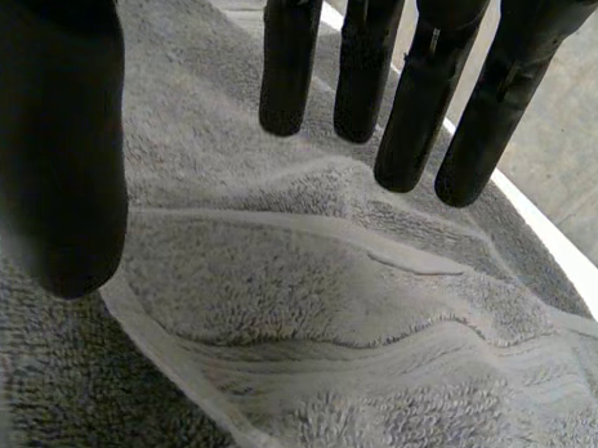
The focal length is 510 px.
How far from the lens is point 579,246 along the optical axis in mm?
635

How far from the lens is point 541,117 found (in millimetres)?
674

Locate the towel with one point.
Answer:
(369,372)

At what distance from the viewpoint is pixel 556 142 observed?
25.99 inches

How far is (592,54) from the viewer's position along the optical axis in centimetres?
63.7
